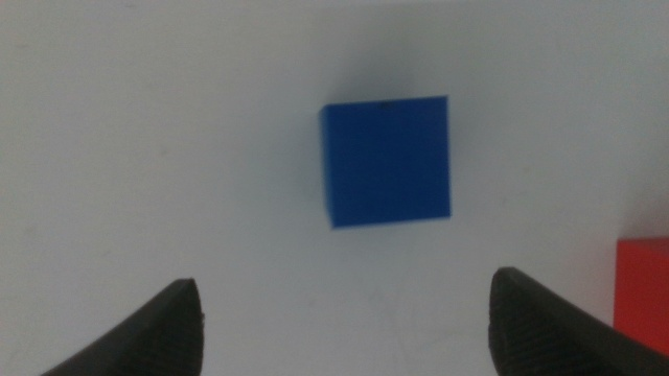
Distance, pixel [647, 267] to pixel [160, 103] (millimeters)? A rough figure will do. Just the number.
251

Judging by depth only, is pixel [160, 103] nearer to the viewer than the blue cube at [386, 160]? Return a boolean.
False

Estimate how far from the lens pixel [70, 130] is. (Unit: millimeters) A rough figure will do. Just the number.
229

